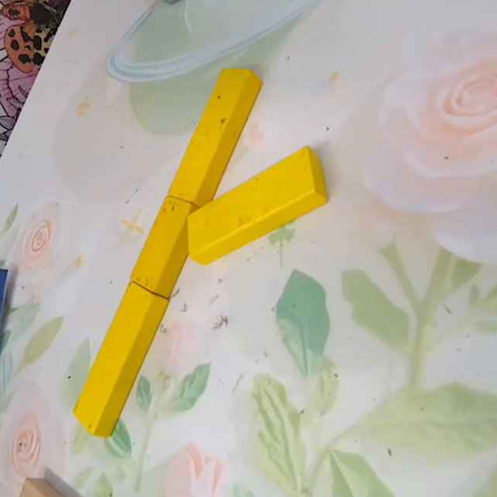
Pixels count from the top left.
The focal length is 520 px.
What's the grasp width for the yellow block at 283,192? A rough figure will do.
3 cm
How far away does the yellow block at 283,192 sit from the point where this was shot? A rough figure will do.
29 cm
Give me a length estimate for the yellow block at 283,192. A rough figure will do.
9 cm
